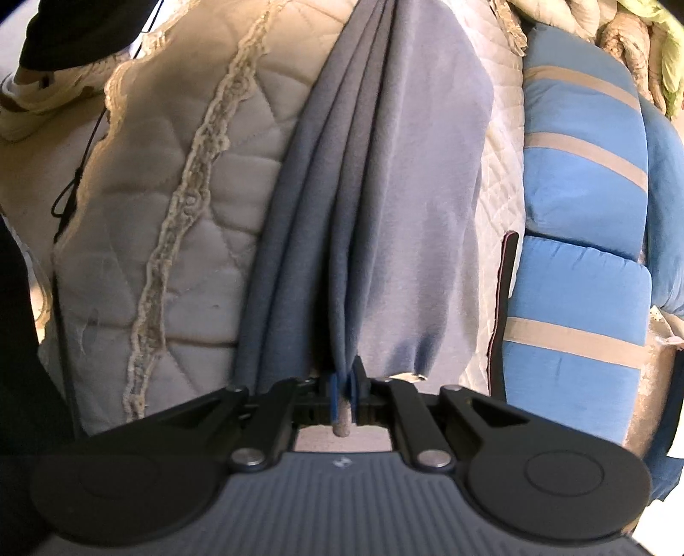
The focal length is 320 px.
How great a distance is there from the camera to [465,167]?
0.595 ft

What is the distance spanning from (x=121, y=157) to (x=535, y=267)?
1.971 ft

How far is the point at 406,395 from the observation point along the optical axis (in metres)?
0.086

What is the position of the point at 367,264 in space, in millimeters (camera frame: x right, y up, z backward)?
(11, 10, -127)

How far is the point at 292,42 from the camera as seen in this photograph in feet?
0.407

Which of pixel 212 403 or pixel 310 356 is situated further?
pixel 310 356

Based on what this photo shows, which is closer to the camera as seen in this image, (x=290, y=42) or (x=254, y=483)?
(x=254, y=483)

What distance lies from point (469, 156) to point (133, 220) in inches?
7.56

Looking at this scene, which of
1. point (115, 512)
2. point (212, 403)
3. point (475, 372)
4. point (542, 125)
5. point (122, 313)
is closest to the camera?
point (115, 512)

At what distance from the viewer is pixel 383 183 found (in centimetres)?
13.7

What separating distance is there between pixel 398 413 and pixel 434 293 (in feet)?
0.384

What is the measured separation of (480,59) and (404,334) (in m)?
0.409

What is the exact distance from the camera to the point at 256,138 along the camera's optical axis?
124mm

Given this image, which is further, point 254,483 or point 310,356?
point 310,356

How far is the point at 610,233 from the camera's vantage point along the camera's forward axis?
0.461m

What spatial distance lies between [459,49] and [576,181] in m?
0.498

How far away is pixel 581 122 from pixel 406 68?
0.622 meters

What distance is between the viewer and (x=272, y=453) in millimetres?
56

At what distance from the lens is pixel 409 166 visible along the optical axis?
0.506ft

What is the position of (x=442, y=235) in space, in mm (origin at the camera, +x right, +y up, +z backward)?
(60, 31, -177)

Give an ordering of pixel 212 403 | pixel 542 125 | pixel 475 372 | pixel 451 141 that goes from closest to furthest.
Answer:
pixel 212 403 < pixel 451 141 < pixel 475 372 < pixel 542 125

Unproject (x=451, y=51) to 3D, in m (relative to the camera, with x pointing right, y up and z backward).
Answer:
(0.073, 0.156, -0.156)

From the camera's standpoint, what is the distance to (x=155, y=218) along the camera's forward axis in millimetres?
108
